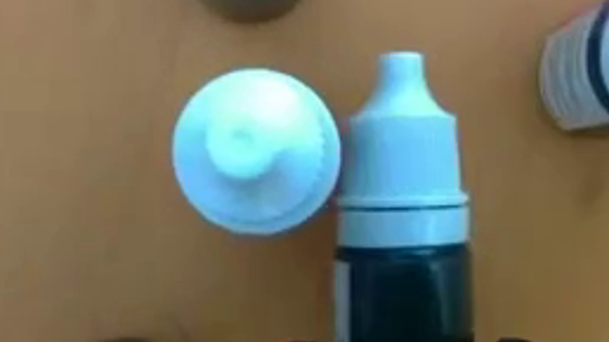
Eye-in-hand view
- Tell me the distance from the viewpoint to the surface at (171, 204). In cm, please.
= 11.4
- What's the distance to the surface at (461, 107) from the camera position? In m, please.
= 0.115
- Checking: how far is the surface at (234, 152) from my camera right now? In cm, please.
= 7.3
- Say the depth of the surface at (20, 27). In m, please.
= 0.115
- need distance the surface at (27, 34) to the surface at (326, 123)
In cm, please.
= 5.9
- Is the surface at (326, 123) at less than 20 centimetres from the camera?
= yes
